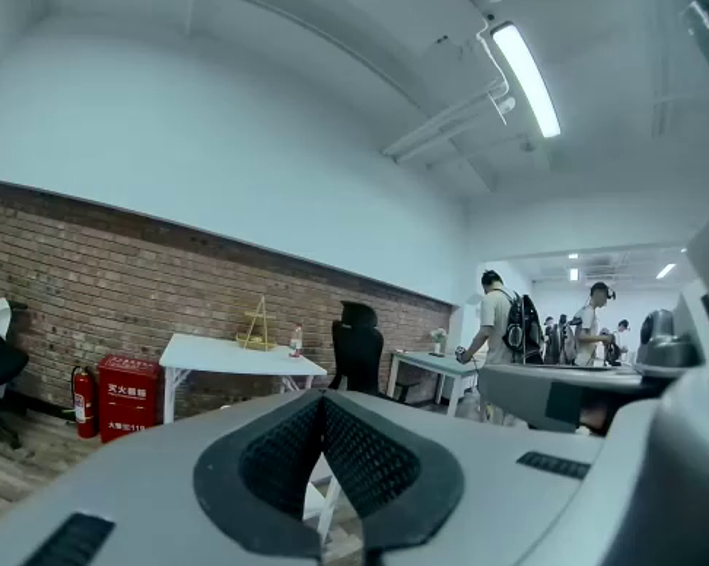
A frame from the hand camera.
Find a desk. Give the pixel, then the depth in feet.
<234, 355>, 3.3ft
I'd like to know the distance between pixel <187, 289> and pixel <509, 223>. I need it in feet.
about 12.0ft
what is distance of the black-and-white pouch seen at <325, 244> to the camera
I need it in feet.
not in frame
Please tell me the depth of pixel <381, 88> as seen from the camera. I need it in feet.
about 5.5ft
